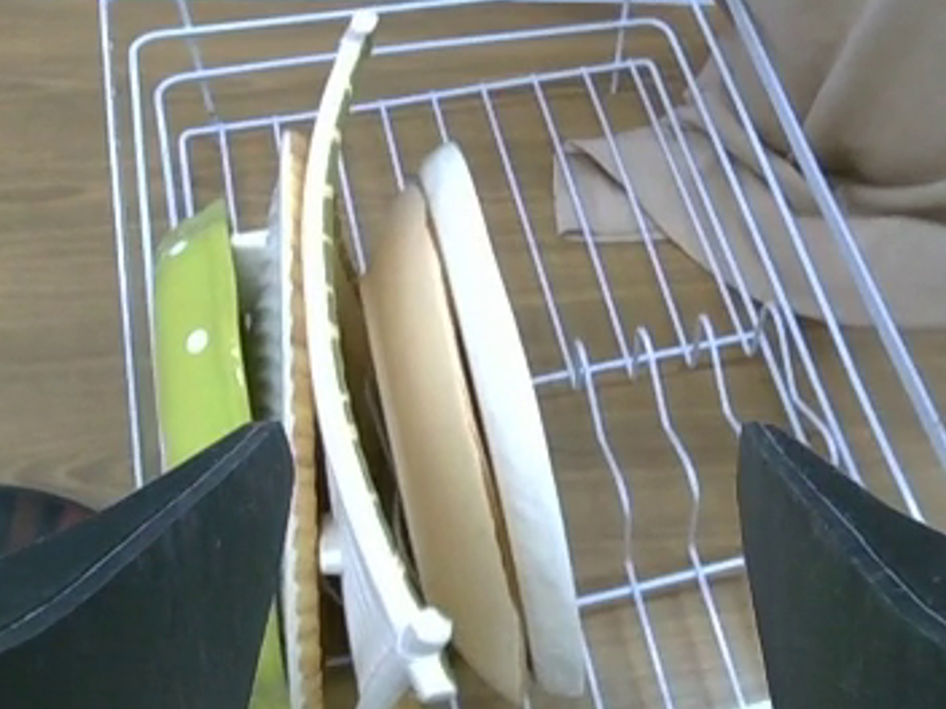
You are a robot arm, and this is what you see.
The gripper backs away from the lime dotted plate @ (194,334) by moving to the right.
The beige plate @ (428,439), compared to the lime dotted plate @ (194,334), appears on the right side in the image.
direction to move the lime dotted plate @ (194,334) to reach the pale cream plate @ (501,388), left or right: right
